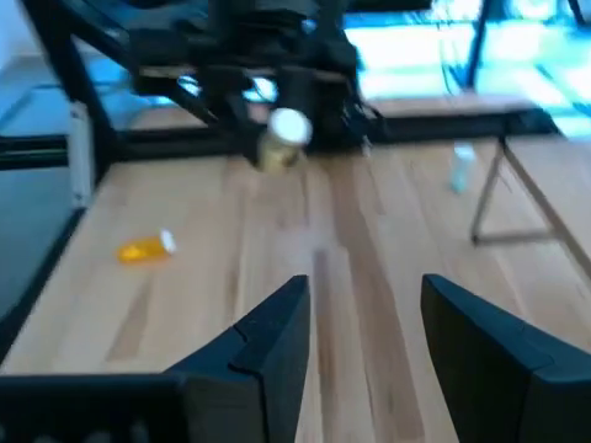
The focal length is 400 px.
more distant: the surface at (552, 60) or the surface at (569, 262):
the surface at (552, 60)
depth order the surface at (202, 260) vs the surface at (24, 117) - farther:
the surface at (24, 117)
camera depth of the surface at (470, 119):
67 cm
